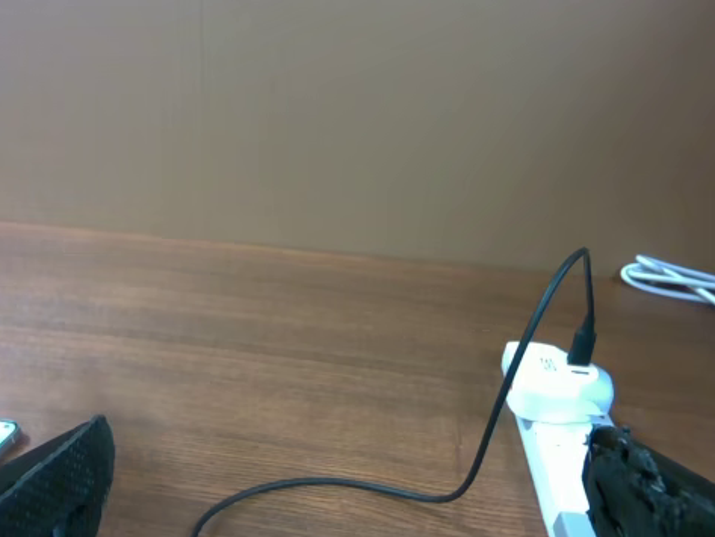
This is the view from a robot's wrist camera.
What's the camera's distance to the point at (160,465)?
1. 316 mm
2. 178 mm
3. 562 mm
1. 316 mm
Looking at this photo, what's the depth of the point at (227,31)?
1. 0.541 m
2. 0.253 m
1. 0.541 m
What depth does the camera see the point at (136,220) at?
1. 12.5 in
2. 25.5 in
2. 25.5 in
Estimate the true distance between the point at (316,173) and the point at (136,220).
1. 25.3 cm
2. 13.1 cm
1. 25.3 cm
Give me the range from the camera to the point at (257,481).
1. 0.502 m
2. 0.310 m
2. 0.310 m
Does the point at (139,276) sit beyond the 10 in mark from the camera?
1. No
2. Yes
2. Yes
